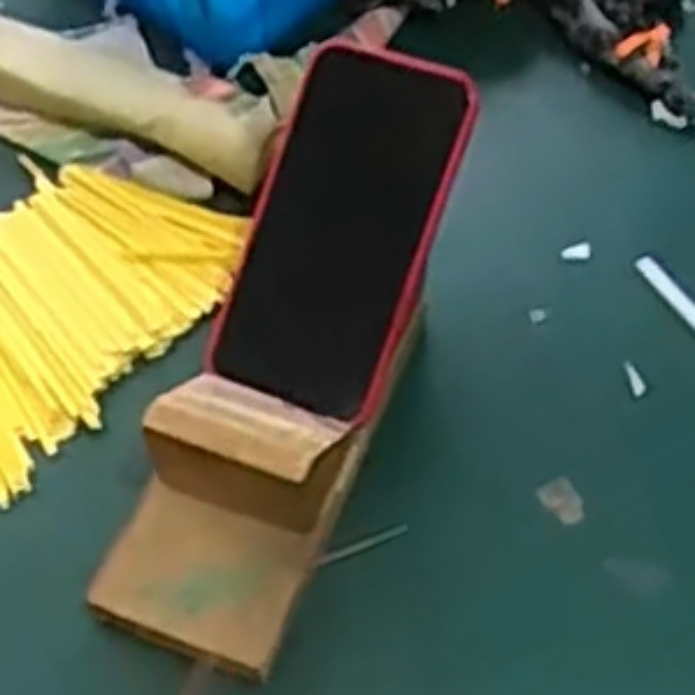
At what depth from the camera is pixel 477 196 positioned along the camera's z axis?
75.2cm

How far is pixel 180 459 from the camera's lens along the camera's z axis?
2.015 feet

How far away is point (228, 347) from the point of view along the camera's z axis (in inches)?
25.73

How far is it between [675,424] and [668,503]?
4.1cm

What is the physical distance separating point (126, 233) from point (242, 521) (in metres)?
0.18

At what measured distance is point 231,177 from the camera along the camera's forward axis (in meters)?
0.74

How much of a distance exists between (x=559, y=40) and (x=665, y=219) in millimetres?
138

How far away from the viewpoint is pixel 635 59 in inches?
31.10

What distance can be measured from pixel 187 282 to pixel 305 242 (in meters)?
0.10

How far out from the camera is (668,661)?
0.62 metres

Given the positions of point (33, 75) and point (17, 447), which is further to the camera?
point (33, 75)

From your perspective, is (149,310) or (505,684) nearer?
(505,684)

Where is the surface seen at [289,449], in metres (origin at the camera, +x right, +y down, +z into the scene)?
(-0.024, 0.042, 0.600)

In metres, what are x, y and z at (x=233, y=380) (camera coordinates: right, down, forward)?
(-0.051, 0.014, 0.649)

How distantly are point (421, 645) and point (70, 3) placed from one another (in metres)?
0.44

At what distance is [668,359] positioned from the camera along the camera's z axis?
2.305ft

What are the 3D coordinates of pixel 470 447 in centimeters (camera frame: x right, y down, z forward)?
(5.5, 4.5, 66.5)

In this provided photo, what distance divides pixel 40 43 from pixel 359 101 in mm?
219

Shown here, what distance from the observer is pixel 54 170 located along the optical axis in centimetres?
75.6

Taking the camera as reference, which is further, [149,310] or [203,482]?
[149,310]

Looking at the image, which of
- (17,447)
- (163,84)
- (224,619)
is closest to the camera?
(224,619)

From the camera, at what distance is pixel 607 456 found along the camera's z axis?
0.67m

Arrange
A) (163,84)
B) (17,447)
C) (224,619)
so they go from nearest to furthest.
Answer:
(224,619) < (17,447) < (163,84)
